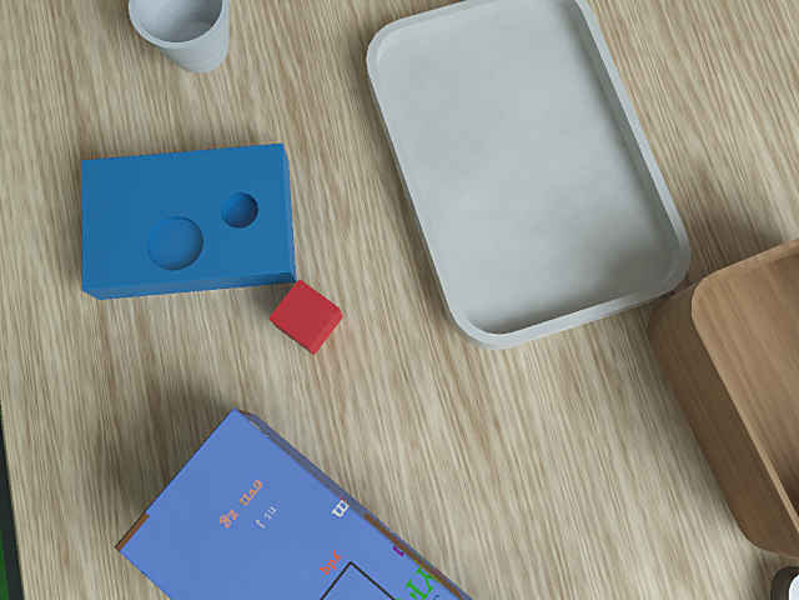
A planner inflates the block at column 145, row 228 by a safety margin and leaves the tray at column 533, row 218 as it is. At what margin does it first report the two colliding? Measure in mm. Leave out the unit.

61

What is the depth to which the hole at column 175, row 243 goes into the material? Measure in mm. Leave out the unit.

6

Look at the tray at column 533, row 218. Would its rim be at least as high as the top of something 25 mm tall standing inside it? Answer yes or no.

no

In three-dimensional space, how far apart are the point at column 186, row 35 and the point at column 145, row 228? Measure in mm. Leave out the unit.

135

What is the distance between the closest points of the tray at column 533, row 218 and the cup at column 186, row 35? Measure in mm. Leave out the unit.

82

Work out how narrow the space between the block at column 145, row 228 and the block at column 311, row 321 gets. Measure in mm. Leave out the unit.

7

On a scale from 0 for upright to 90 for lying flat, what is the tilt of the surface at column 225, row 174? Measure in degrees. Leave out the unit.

90

